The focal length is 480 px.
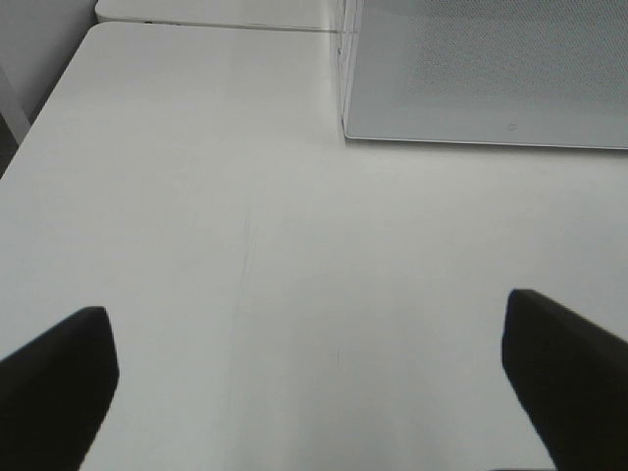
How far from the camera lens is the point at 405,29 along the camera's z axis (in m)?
0.427

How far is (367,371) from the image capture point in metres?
0.369

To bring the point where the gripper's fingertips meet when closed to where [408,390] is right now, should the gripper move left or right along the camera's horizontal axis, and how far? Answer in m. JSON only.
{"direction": "right", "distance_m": 0.071}

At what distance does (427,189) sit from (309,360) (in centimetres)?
21.7

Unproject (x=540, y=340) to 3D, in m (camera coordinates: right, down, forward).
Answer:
(0.049, 0.027, 0.105)

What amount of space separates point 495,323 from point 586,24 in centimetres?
27.3

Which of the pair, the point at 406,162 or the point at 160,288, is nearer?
the point at 160,288

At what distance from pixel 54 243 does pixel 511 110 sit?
1.501 ft

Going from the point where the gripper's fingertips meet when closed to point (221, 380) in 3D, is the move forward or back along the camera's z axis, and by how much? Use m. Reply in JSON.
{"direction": "forward", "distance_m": 0.240}

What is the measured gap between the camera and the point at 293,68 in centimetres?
63.6

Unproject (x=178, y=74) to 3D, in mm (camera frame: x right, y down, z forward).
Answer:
(-171, -178, 620)

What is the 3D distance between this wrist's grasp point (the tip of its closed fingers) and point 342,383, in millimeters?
260

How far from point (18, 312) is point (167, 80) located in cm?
33.2

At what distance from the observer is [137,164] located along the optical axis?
0.509m

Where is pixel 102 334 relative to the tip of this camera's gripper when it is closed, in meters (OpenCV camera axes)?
(-0.049, -0.004, -0.006)

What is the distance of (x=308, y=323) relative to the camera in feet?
1.292

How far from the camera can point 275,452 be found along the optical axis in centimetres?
32.8

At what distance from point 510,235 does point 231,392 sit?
0.946 ft

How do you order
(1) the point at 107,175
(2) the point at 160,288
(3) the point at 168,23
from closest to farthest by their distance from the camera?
(2) the point at 160,288, (1) the point at 107,175, (3) the point at 168,23

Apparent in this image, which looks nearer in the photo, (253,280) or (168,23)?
(253,280)

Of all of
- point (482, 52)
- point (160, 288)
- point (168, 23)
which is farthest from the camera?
point (168, 23)

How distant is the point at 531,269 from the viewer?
433 mm

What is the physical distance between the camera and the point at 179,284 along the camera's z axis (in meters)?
0.414

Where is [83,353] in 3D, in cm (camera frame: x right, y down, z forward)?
(-4.9, 3.0, 10.5)

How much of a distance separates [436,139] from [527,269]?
0.170 metres

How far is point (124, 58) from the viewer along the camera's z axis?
63.8 centimetres

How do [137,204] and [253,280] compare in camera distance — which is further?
[137,204]
